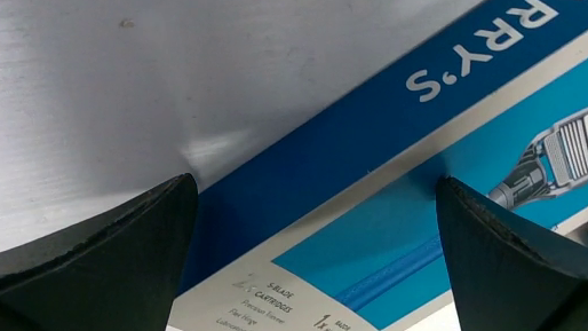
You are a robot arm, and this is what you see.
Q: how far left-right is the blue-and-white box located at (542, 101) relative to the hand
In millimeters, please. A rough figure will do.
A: right 68 mm
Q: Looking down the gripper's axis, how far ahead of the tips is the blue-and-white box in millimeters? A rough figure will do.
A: approximately 13 mm
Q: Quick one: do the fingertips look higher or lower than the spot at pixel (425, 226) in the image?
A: higher
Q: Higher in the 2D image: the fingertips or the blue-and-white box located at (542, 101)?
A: the blue-and-white box located at (542, 101)
